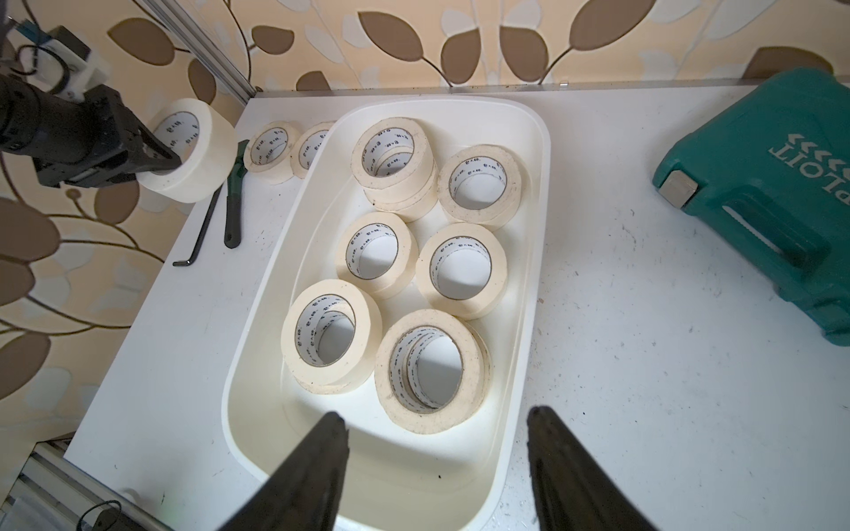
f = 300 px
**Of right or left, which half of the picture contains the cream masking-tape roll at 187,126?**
left

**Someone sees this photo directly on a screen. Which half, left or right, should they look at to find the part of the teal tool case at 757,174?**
right

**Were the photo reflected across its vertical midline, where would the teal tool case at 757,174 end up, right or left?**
left

